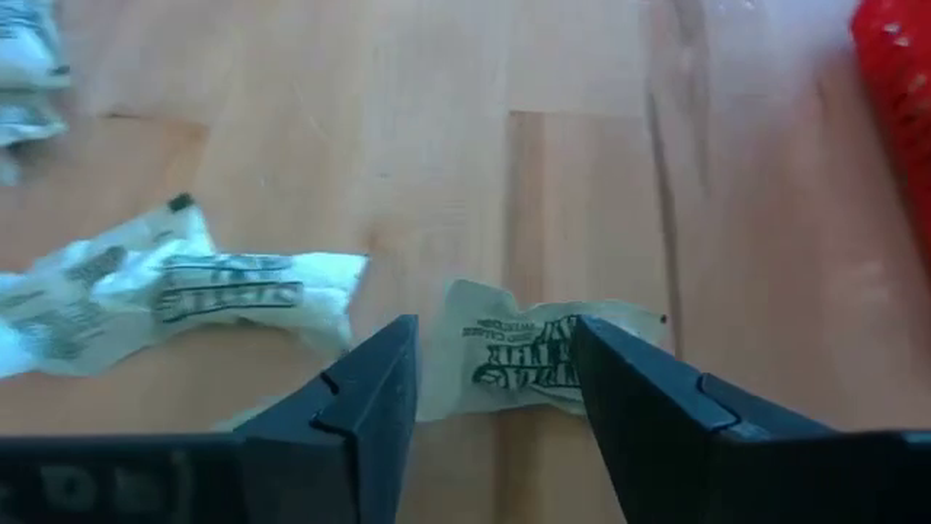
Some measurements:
Which side of the photo is the red basket seen at x=904, y=108 not on, left or right?
a. right
b. left
b
Would someone who claims the red basket seen at x=904, y=108 lies left of the image centre be mistaken?
a. yes
b. no
a
